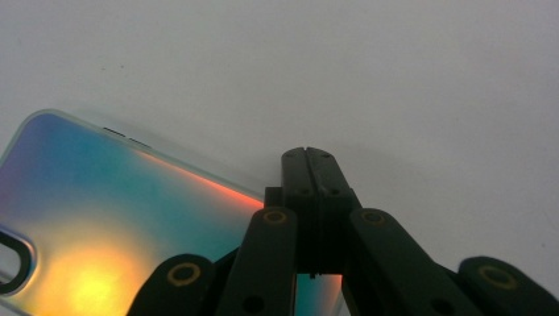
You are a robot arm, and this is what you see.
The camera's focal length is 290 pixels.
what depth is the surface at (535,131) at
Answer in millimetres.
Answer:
The depth is 122 millimetres.
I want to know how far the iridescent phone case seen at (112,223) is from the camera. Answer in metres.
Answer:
It's 0.115 metres away.
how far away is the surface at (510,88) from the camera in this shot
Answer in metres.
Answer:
0.127 metres or so.
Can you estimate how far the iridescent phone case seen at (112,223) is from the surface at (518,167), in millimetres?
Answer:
169 millimetres or so.
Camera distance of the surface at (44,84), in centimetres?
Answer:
Depth: 13.4 centimetres.
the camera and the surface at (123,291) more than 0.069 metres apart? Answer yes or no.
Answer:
yes
